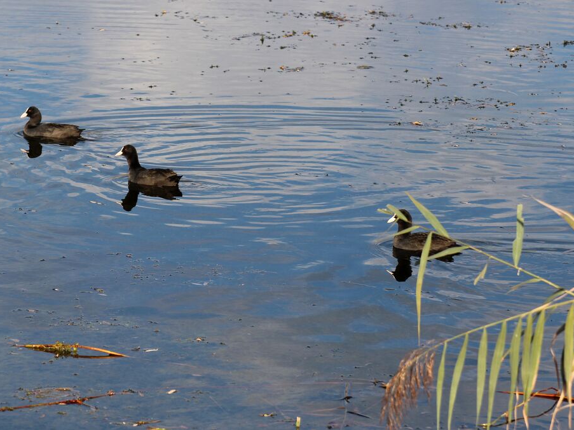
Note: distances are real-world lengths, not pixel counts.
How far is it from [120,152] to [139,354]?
25.2ft

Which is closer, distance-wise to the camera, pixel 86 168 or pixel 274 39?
pixel 86 168

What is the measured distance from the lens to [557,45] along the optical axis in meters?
26.4

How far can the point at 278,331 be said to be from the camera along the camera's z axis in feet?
28.5

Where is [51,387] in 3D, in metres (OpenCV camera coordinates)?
(-2.07, 1.51, 7.27)

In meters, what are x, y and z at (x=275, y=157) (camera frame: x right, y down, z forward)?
(-0.21, -1.08, 15.52)

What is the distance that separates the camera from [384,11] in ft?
108

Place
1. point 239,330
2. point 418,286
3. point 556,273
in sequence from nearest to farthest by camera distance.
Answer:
point 418,286 < point 239,330 < point 556,273

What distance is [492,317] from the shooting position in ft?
29.8

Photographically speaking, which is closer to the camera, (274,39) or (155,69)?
(155,69)

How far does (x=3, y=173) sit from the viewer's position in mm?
14505

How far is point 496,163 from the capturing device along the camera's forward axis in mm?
15121

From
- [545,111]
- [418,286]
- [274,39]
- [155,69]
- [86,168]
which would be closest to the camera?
[418,286]

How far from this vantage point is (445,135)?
1670cm

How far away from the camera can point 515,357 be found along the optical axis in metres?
4.36

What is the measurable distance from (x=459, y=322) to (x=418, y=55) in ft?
55.2

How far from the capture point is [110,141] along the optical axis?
16777 millimetres

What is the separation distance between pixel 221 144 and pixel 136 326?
8.20 meters

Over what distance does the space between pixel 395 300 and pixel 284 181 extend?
16.2 ft

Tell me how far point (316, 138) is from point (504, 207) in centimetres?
492

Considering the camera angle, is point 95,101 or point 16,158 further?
point 95,101

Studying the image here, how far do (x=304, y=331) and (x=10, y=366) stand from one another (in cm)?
294

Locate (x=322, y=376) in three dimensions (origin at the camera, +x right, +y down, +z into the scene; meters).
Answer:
(0.33, 1.50, 7.67)
